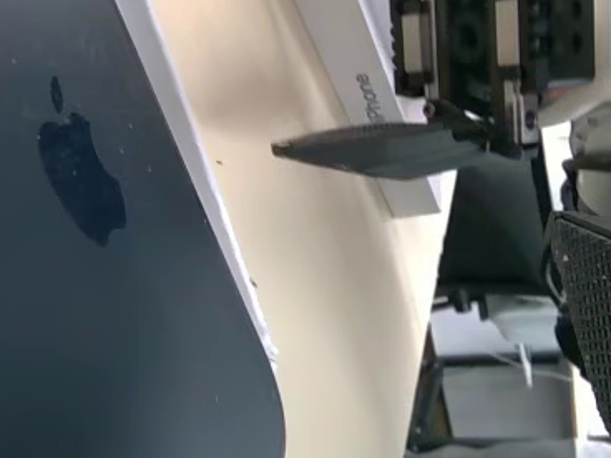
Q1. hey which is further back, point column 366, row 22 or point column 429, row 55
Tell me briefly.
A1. Point column 366, row 22, by depth.

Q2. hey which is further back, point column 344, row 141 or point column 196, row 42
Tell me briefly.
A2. Point column 196, row 42, by depth.

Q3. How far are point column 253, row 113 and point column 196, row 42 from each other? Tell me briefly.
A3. Just about 4.5 cm.

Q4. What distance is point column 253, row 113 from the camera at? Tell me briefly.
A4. Maybe 27.6 cm.

